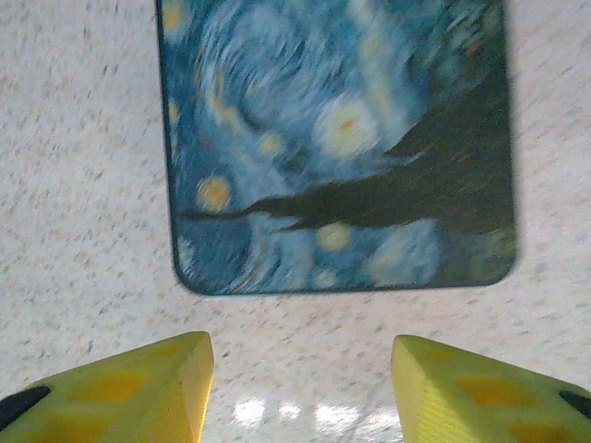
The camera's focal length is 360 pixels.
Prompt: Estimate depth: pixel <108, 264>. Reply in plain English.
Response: Approximately 219 mm.

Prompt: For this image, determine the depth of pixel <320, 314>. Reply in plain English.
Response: It's roughly 208 mm from the lens.

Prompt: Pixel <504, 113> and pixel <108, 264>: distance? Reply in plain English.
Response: Just about 220 mm.

